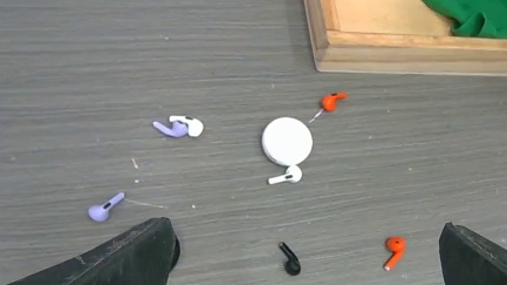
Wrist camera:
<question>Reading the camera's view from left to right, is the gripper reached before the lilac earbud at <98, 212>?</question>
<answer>no</answer>
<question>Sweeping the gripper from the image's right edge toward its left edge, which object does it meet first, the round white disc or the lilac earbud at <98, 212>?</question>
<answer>the round white disc</answer>
